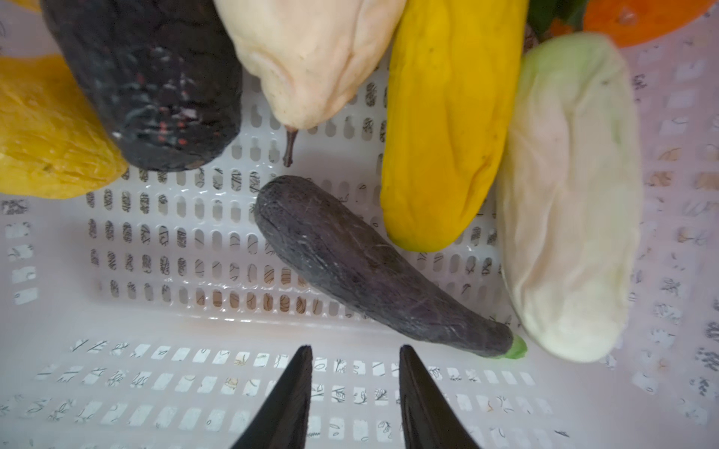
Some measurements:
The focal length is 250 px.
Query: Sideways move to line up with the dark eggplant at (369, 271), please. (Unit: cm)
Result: right: 0.7
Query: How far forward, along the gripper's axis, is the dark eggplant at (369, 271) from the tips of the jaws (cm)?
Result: 3.0
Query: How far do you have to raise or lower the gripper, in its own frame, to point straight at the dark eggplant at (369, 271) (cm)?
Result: up: 1.6
